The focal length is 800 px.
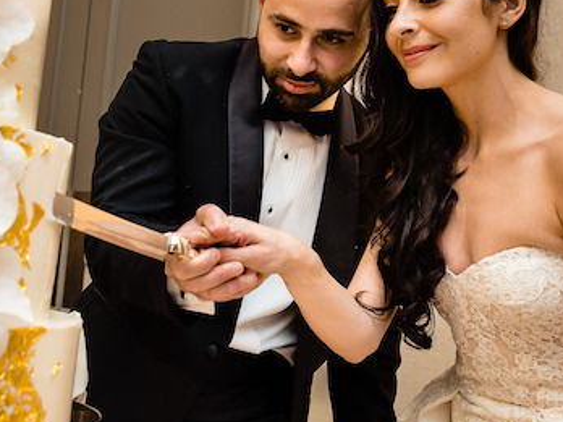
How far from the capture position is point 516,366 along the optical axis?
135 cm

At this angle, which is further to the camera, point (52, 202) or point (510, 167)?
point (510, 167)

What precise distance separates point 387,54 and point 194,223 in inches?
21.1

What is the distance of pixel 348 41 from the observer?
1578 millimetres

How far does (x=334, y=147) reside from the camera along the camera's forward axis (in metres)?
1.68

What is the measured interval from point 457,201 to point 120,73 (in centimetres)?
208

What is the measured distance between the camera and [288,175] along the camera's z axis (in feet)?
5.40

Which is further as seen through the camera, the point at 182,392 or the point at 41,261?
the point at 182,392

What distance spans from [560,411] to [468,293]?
8.8 inches

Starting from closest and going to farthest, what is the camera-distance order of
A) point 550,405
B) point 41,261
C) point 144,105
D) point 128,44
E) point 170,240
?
point 41,261 → point 170,240 → point 550,405 → point 144,105 → point 128,44

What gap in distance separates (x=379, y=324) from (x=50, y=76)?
7.83 feet

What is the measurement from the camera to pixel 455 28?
4.43ft

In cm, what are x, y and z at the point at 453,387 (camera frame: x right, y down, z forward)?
(30, 31, 147)

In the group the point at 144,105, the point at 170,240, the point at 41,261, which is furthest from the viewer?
the point at 144,105

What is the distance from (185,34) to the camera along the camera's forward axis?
296cm

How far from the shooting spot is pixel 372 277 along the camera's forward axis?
1.53 meters

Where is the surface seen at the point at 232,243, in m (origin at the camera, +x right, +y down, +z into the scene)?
(-0.08, 0.05, 1.29)

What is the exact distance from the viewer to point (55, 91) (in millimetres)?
3383

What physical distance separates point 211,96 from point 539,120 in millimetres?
621

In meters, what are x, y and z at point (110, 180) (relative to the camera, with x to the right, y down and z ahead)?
(-0.34, -0.06, 1.55)

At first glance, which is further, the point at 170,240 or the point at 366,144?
the point at 366,144

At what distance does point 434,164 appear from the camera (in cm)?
152

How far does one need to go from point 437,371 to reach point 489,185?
33.3 inches
